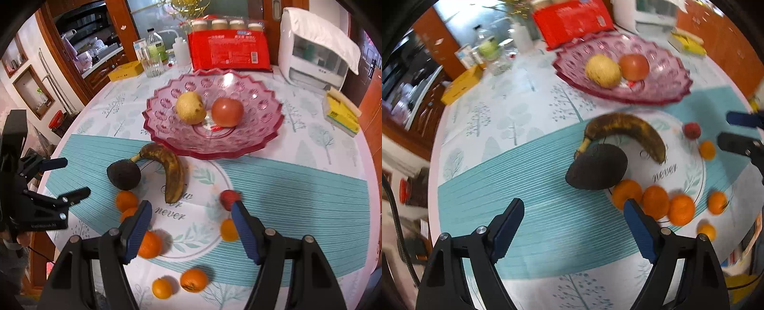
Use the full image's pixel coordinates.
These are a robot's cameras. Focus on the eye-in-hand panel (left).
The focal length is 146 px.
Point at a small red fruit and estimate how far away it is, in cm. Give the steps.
Location: (229, 196)
Edge pixels: (221, 205), (235, 190)
Size in pixels = sqrt((235 - 221)^2 + (205 - 190)^2) = 21 px
Actual size ≈ 3.0 cm
Depth = focal length * actual size / size in pixels = 146 * 3.0 / 21 = 20.9 cm
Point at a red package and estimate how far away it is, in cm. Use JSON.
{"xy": [229, 51], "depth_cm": 36.0}
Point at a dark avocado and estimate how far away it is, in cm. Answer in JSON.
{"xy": [123, 174], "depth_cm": 22.9}
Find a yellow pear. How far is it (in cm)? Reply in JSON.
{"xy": [190, 108], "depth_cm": 26.5}
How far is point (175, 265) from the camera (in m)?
0.187
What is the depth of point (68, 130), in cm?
44.2
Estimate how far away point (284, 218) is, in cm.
19.3
